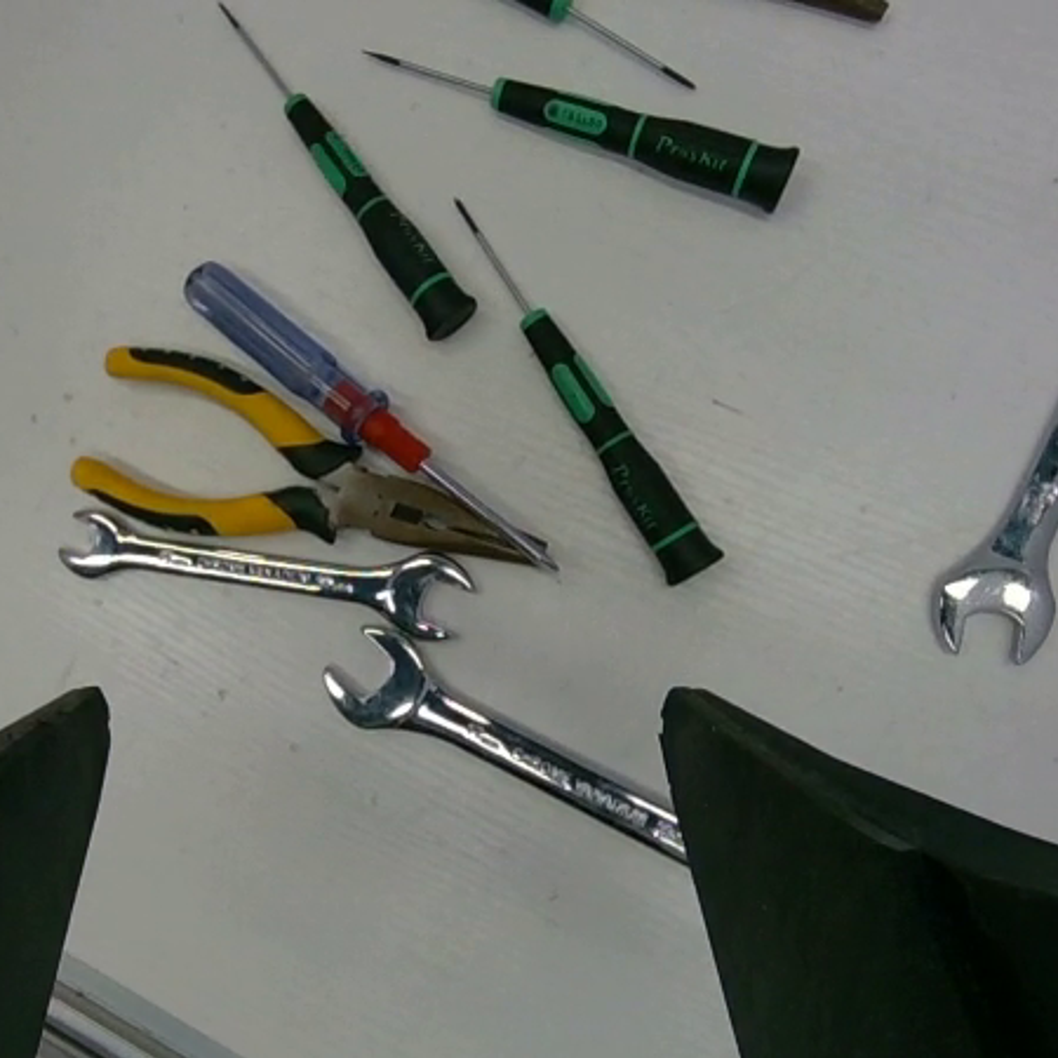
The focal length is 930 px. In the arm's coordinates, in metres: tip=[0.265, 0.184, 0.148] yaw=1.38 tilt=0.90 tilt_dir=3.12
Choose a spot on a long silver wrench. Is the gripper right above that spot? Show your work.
Long silver wrench: pixel (410, 699)
Going straight down, the gripper lands at: (487, 661)
Offset right in the image ~ -0.025 m
Offset up in the image ~ -0.012 m
Image right, in the arm's axes = (cos(yaw), sin(yaw)) = (cos(1.38), sin(1.38)) = (0.190, 0.982)
Image up, in the arm's axes = (-sin(yaw), cos(yaw)) = (-0.982, 0.190)
Move = offset right * image right + offset up * image up = -0.025 * (0.190, 0.982) + (-0.012) * (-0.982, 0.190) = (0.007, -0.027) m
Goal = tip + move = (0.265, 0.184) + (0.007, -0.027) = (0.272, 0.157) m
Length of the move = sqrt(0.007**2 + (-0.027)**2) = 0.028 m
Lined up (within 0.02 m)? 0.028 >= 0.02, so no
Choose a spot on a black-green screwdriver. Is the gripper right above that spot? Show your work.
Black-green screwdriver: pixel (734, 165)
Going straight down, the gripper lands at: (487, 661)
Offset right in the image ~ 0.079 m
Offset up in the image ~ 0.150 m
Image right, in the arm's axes = (cos(yaw), sin(yaw)) = (cos(1.38), sin(1.38)) = (0.190, 0.982)
Image up, in the arm's axes = (-sin(yaw), cos(yaw)) = (-0.982, 0.190)
Move = offset right * image right + offset up * image up = 0.079 * (0.190, 0.982) + 0.150 * (-0.982, 0.190) = (-0.132, 0.106) m
Goal = tip + move = (0.265, 0.184) + (-0.132, 0.106) = (0.133, 0.290) m
Length of the move = sqrt((-0.132)**2 + 0.106**2) = 0.169 m
Lined up (within 0.02 m)? 0.169 >= 0.02, so no
